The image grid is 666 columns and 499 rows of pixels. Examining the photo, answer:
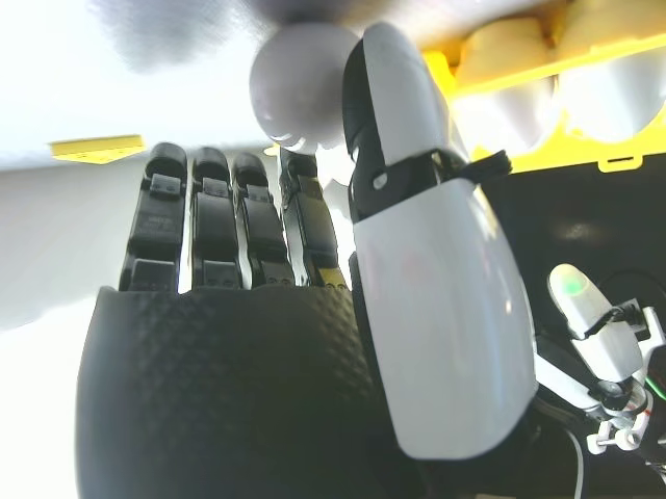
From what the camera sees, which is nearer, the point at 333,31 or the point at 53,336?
the point at 333,31

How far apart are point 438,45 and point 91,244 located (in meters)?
0.325

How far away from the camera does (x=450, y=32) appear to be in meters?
0.145

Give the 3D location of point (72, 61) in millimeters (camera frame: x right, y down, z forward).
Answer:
(-104, -82, 123)

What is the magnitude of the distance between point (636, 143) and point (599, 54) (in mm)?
165

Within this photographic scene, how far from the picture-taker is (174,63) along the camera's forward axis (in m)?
0.140

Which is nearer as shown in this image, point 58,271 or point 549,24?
point 549,24

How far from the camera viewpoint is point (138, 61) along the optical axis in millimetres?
133

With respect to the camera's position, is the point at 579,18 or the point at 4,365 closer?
the point at 579,18

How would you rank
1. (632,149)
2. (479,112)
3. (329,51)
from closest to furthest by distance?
(329,51), (479,112), (632,149)

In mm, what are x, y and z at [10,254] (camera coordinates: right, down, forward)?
(-271, -11, 262)

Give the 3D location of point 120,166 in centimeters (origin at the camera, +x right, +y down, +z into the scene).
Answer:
(-21.4, -10.1, 32.2)

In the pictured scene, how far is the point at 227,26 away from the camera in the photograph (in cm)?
11.9

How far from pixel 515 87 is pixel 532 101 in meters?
0.011

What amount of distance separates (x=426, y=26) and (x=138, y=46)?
0.117 metres

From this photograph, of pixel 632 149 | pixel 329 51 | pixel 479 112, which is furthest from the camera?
pixel 632 149

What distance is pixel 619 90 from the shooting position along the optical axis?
11.7 centimetres

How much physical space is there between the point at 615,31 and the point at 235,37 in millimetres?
138

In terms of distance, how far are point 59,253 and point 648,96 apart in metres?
0.406

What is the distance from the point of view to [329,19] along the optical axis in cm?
12.4

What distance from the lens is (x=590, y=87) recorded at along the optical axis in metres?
0.123

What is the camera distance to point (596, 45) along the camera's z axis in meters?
0.110

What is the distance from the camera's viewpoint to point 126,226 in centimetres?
32.2
